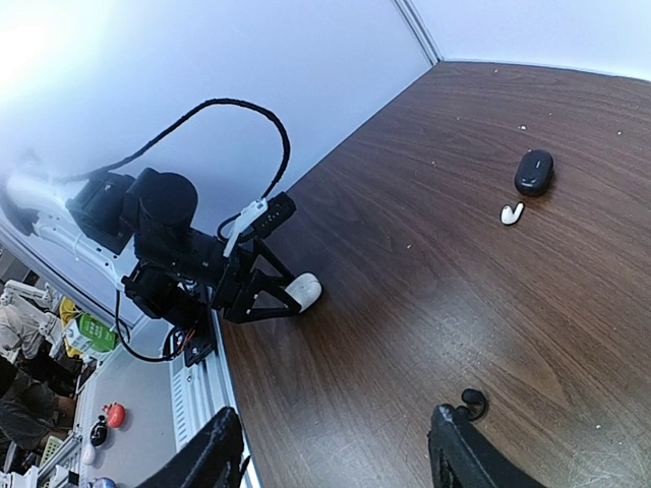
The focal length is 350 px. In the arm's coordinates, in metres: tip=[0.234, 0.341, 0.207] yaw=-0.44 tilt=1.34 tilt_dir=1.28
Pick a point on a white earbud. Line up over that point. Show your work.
White earbud: pixel (510, 218)
Going straight down, the gripper lands at: (480, 483)
Offset right in the picture: about 0.106 m
Offset up in the picture: about 0.232 m
Picture right, in the arm's axes = (cos(yaw), sin(yaw)) = (cos(-0.44), sin(-0.44)) = (0.905, -0.426)
Picture up, in the arm's axes = (-sin(yaw), cos(yaw)) = (0.426, 0.905)
Move = offset right * picture right + offset up * picture up = 0.106 * (0.905, -0.426) + 0.232 * (0.426, 0.905) = (0.195, 0.165) m
Goal = tip + move = (0.234, 0.341) + (0.195, 0.165) = (0.429, 0.506) m
Length of the move = sqrt(0.195^2 + 0.165^2) = 0.255 m
Lined up before the move (within 0.02 m)? 0.255 >= 0.02, so no
